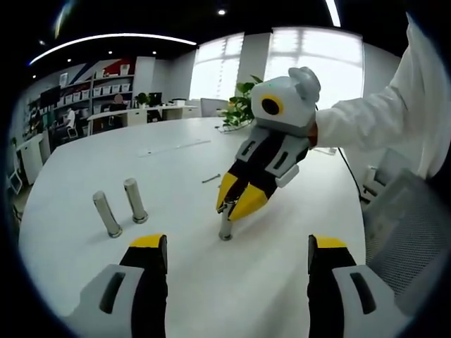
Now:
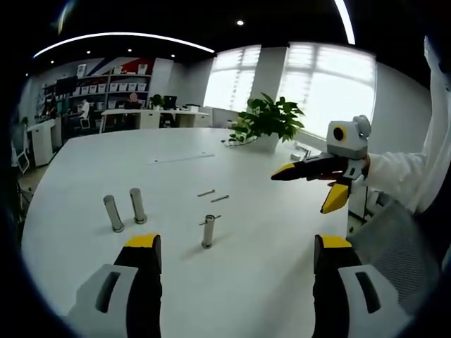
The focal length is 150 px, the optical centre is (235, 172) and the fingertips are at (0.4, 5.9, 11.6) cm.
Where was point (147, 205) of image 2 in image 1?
[146, 199]
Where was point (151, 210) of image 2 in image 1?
[151, 203]
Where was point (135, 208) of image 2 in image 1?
[133, 204]
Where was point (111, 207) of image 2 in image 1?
[103, 207]
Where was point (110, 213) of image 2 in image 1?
[103, 215]
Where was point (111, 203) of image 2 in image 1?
[103, 202]
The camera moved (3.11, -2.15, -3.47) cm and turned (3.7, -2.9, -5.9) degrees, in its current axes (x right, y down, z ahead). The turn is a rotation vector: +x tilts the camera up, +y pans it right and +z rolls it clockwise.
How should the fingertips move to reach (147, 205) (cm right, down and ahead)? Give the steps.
In image 1: (146, 199)
Lens distortion: too large to triangulate
Depth by eye ~ 26.7 cm
Right of the camera ~ -18.3 cm
Down from the camera ~ 7.1 cm
From the fingertips = (right, down, depth) - fingertips = (-18.3, 7.1, 26.7) - (0.4, 5.9, 11.6) = (-18.7, 1.2, 15.1) cm
Would the fingertips close on that exact spot? no
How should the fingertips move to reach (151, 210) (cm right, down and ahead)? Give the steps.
In image 1: (151, 203)
Lens distortion: too large to triangulate
Depth by eye ~ 26.0 cm
Right of the camera ~ -17.0 cm
Down from the camera ~ 7.7 cm
From the fingertips = (right, down, depth) - fingertips = (-17.0, 7.7, 26.0) - (0.4, 5.9, 11.6) = (-17.4, 1.8, 14.4) cm
Would the fingertips close on that exact spot? no
